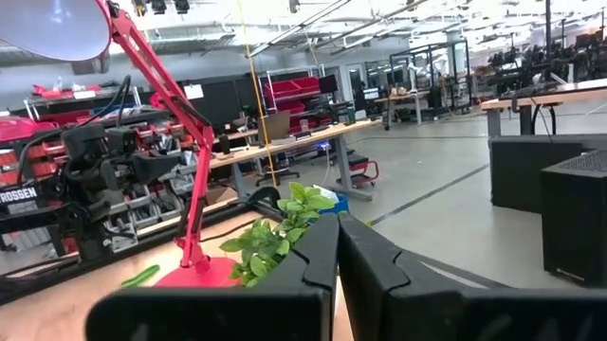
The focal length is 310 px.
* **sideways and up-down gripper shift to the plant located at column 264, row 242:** 51 millimeters to the left; 113 millimeters down
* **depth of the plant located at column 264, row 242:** 297 millimeters
